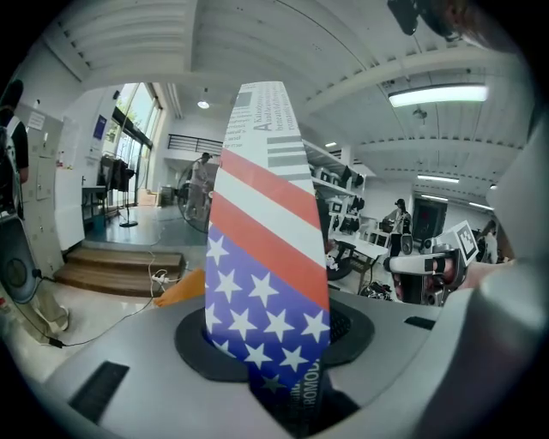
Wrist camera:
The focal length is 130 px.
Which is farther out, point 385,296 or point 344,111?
Point 344,111 sits farther back.

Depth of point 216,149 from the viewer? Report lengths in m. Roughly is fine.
The depth is 6.1 metres.

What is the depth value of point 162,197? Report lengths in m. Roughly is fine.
About 4.7 metres.

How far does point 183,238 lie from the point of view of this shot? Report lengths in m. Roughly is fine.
Close to 1.9 metres.

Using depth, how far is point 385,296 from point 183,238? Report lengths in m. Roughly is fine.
I'd say 3.1 metres.

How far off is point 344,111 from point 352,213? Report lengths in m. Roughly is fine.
That's roughly 2.0 metres.

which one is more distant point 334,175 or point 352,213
Point 352,213 sits farther back.

